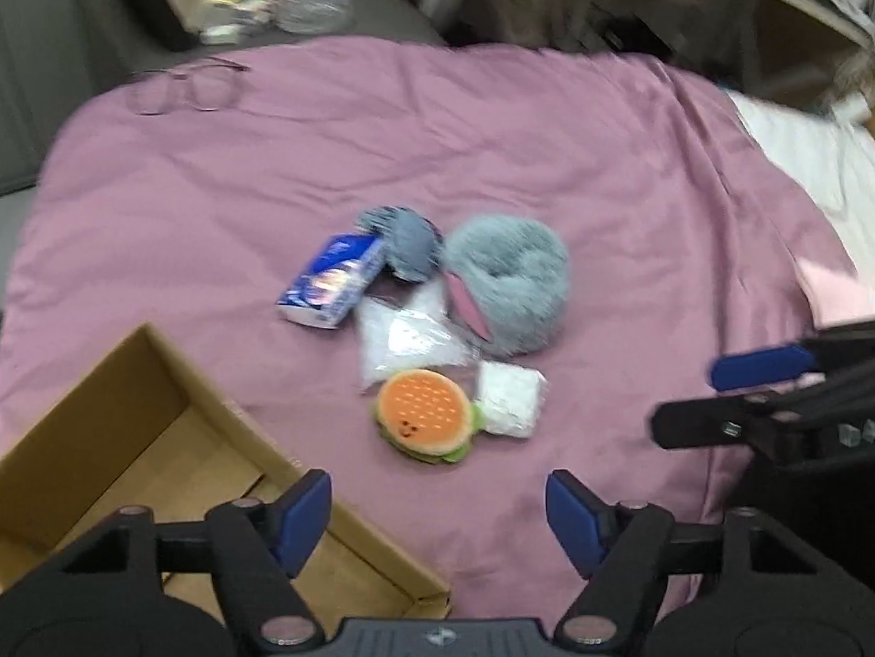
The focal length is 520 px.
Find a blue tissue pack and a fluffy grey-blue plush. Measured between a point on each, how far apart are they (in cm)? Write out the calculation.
Blue tissue pack: pixel (332, 283), depth ≈ 32.8 cm
Fluffy grey-blue plush: pixel (512, 262), depth ≈ 32.3 cm
Gap in the image plane ≈ 11.7 cm
Depth gap = 32.8 - 32.3 = 0.5 cm
Total distance = √(gap in the image plane² + depth gap²) = √(11.7² + 0.5²) = 11.7 cm
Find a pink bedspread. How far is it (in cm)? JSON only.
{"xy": [182, 221], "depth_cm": 37.6}
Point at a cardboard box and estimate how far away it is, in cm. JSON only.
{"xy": [143, 431], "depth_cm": 27.5}
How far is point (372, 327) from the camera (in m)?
0.34
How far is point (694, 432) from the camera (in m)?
0.18
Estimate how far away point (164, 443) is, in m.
0.29
